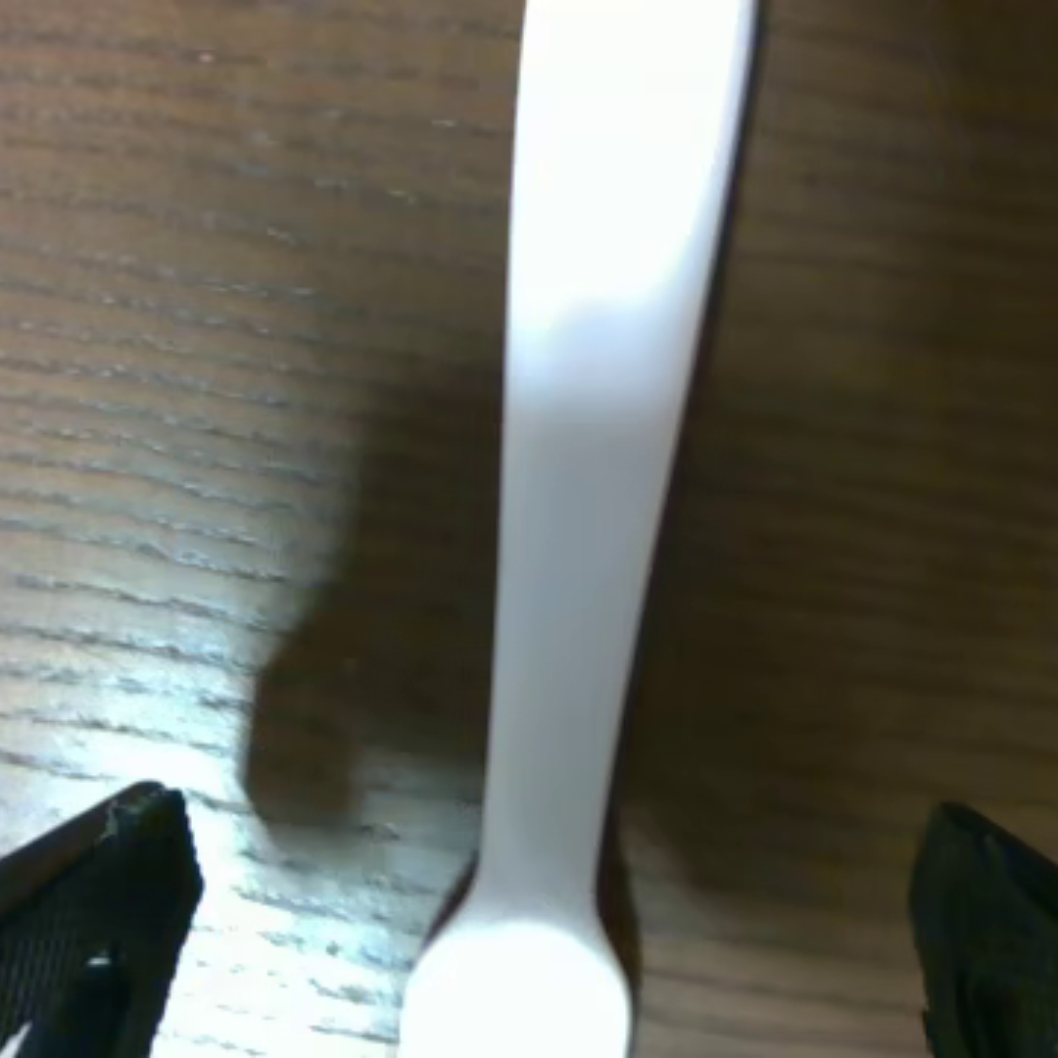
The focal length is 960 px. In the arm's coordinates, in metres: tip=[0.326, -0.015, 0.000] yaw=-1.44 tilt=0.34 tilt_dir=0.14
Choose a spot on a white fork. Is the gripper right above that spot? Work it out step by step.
White fork: at (630, 77)
Spot straight below the gripper: (539, 842)
Error right in the image ≈ 0.008 m
Error up in the image ≈ 0.080 m
Image right, in the arm's axes = (cos(yaw), sin(yaw)) = (cos(-1.44), sin(-1.44)) = (0.130, -0.991)
Image up, in the arm's axes = (-sin(yaw), cos(yaw)) = (0.991, 0.130)
Move = error right × image right + error up × image up = 0.008 × (0.130, -0.991) + 0.080 × (0.991, 0.130) = (0.080, 0.002) m
Goal = tip + move = (0.326, -0.015) + (0.080, 0.002) = (0.406, -0.013) m
Distance to move = √(0.080² + 0.002²) = 0.080 m
Lined up (within 0.02 m)? 0.080 ≥ 0.02, so no
